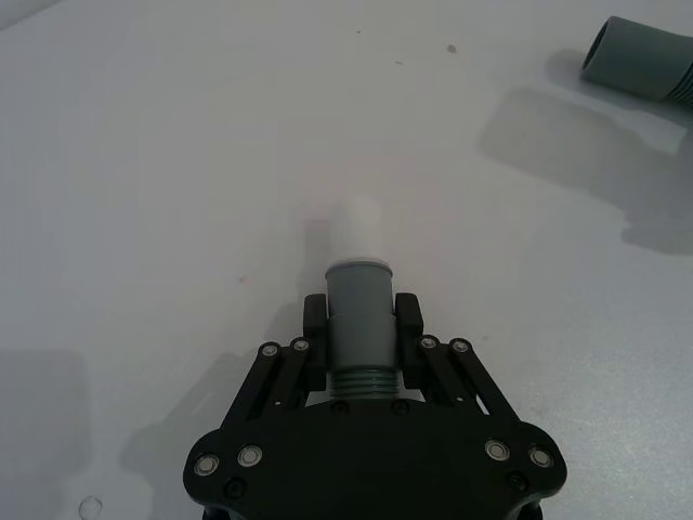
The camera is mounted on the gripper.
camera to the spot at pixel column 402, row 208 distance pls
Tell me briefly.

The camera is separated from the spot at pixel column 402, row 208 by 187 millimeters.

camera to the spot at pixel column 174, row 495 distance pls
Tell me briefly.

The camera is separated from the spot at pixel column 174, row 495 by 149 millimeters.

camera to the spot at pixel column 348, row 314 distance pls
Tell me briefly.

The camera is separated from the spot at pixel column 348, row 314 by 154 millimeters.

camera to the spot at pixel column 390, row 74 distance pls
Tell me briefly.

The camera is separated from the spot at pixel column 390, row 74 by 223 millimeters.

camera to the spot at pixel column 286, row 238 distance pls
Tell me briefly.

The camera is separated from the spot at pixel column 286, row 238 by 191 millimeters.

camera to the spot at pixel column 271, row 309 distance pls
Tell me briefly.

The camera is separated from the spot at pixel column 271, row 309 by 180 millimeters.

